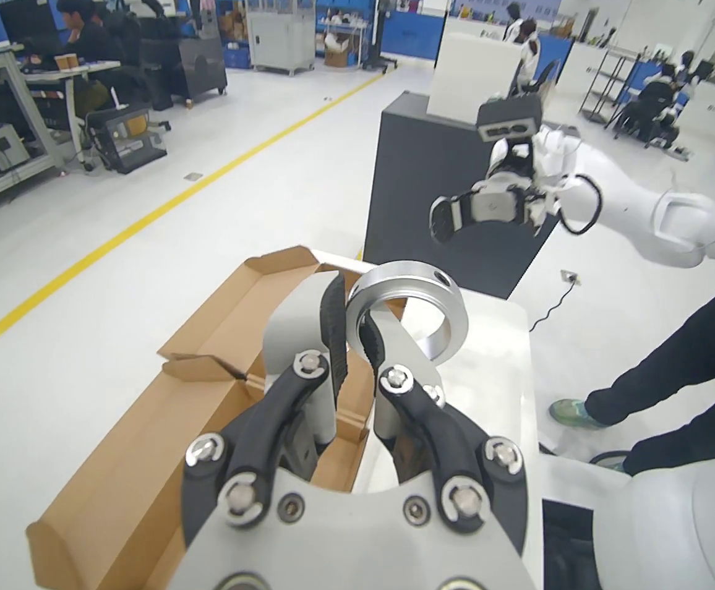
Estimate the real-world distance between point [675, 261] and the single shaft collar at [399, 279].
65.1cm
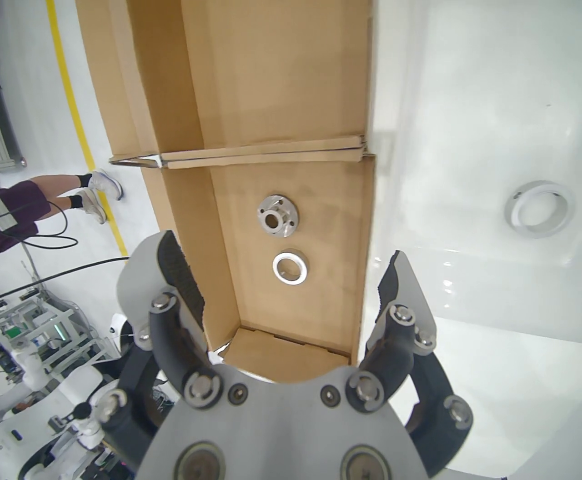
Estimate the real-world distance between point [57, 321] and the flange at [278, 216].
377.0cm
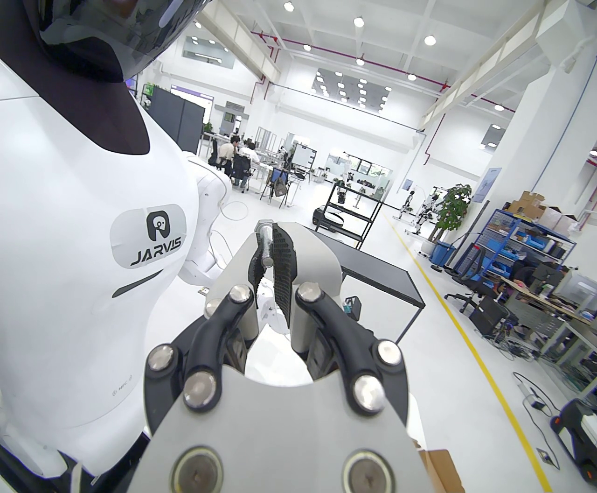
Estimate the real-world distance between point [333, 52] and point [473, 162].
486.5cm
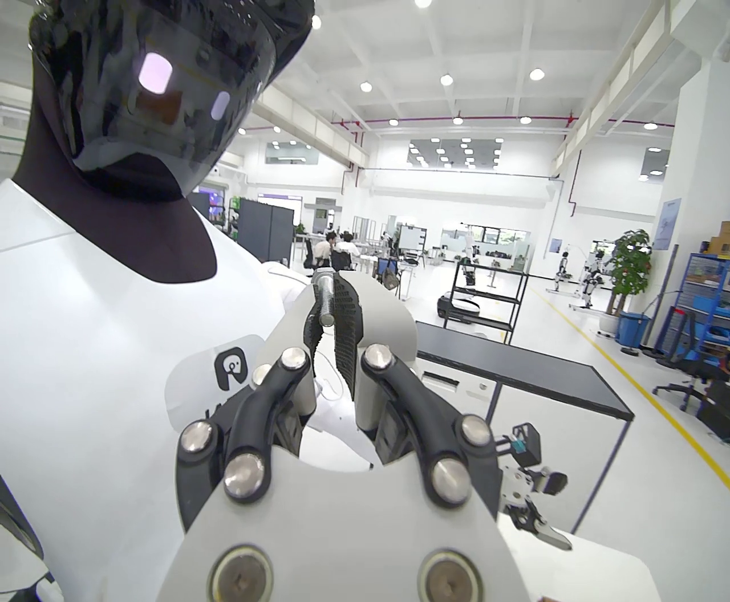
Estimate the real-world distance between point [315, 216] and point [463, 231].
372.3cm
